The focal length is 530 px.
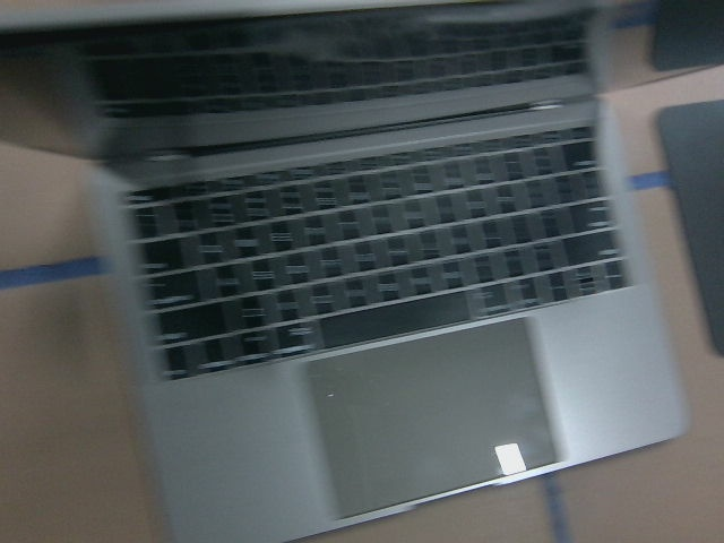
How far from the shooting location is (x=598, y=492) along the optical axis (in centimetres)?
31.6

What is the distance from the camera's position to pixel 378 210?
0.31 m

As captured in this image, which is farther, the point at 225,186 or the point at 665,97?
the point at 665,97

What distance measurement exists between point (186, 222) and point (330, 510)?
0.18 metres

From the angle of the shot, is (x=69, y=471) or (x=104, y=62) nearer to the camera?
(x=104, y=62)

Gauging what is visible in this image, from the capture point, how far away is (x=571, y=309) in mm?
319

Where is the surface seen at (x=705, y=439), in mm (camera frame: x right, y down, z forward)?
(216, 104, 330)

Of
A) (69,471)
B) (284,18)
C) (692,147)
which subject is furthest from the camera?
(692,147)

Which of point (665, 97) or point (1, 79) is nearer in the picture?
point (1, 79)

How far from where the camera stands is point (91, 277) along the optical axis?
0.28 metres

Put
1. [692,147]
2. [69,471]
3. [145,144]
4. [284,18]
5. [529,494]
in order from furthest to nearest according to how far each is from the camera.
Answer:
[692,147], [529,494], [69,471], [145,144], [284,18]

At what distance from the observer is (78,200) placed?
28.6 centimetres

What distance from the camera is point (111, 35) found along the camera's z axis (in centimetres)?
11.7

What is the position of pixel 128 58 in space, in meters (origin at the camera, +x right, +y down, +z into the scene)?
(-0.059, -0.054, 0.132)

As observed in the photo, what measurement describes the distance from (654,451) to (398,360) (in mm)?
172

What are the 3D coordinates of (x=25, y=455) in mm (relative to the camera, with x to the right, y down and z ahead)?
(-174, 93, 271)

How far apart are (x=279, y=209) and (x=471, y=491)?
7.70 inches

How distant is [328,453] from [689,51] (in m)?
0.26

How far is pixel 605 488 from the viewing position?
0.32 m

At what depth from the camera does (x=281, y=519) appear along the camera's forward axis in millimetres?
285

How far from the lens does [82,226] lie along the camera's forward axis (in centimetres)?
28.5

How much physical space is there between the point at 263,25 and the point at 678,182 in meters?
0.32

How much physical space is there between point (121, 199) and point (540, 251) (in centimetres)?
24.3
